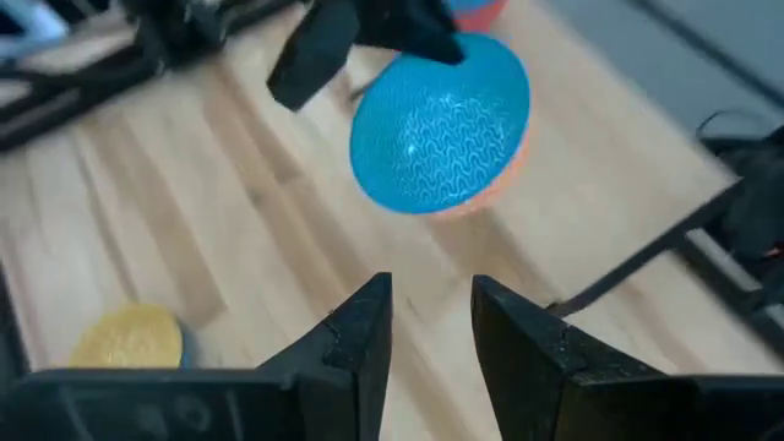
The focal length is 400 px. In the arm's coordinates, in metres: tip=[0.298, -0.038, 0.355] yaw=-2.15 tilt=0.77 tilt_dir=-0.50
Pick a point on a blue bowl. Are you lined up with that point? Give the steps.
Blue bowl: pixel (439, 126)
Spot straight below the gripper: (433, 368)
Gap right in the image ≈ 0.008 m
Gap up in the image ≈ 0.143 m
Image right, in the arm's axes = (cos(yaw), sin(yaw)) = (cos(-2.15), sin(-2.15)) = (-0.547, -0.837)
Image up, in the arm's axes = (-sin(yaw), cos(yaw)) = (0.837, -0.547)
Move = gap right × image right + gap up × image up = 0.008 × (-0.547, -0.837) + 0.143 × (0.837, -0.547) = (0.115, -0.085) m
New position = tip + move = (0.298, -0.038) + (0.115, -0.085) = (0.413, -0.123) m
Distance to move = √(0.115² + (-0.085)²) = 0.143 m
Lined up (within 0.02 m)? 0.143 ≥ 0.02, so no
